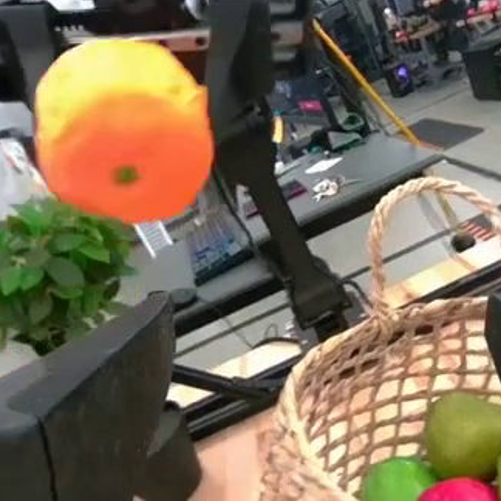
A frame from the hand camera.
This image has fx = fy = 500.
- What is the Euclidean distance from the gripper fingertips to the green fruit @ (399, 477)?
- Close to 38.4 cm.
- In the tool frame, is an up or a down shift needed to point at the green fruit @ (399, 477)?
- Shift down.
